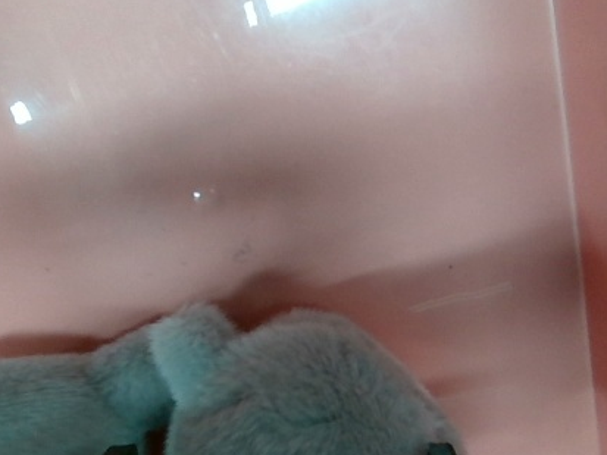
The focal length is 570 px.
The camera's distance to the point at (112,27) comes out to 166 mm.
The camera's distance to the point at (206,184) comes out to 179 mm.
The camera sees the point at (8,50) at a depth of 170 mm.
The actual distance between the point at (8,50) and the point at (112,27) is close to 33 mm.
In this image, the depth of the point at (133,217) is roughly 184 mm.
The depth of the point at (315,301) is 189 mm.
The estimated distance from the point at (133,217) to the point at (206,184) is 27 mm.
The depth of the point at (350,306) is 189 mm.
